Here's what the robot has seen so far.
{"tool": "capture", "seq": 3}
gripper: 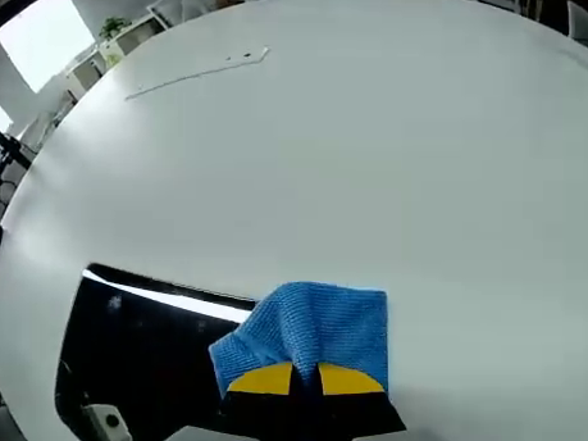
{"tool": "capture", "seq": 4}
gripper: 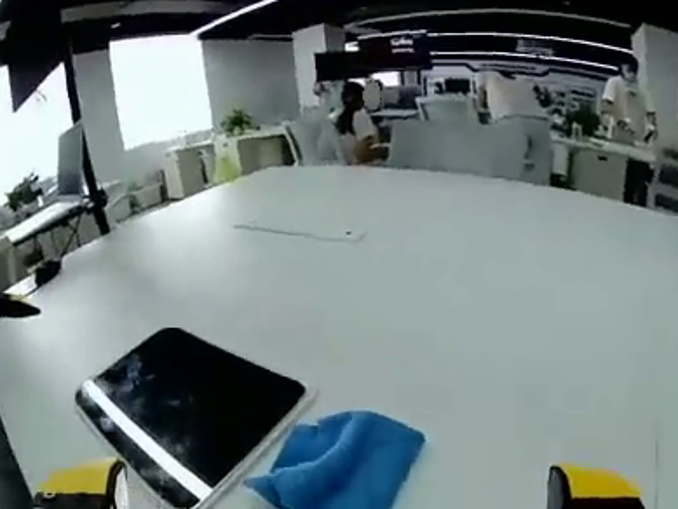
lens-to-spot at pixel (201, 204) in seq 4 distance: 102 cm.
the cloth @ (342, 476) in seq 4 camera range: 21 cm.
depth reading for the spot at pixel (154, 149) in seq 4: 473 cm.
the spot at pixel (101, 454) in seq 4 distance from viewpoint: 24 cm.
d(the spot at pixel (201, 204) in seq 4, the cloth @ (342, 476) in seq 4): 96 cm.
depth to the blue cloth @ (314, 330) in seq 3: 10 cm.
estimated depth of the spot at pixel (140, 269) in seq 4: 61 cm.
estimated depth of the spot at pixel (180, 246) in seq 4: 70 cm.
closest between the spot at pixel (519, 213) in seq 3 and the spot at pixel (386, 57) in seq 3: The spot at pixel (519, 213) in seq 3.
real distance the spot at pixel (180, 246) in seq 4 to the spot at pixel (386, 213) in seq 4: 43 cm.
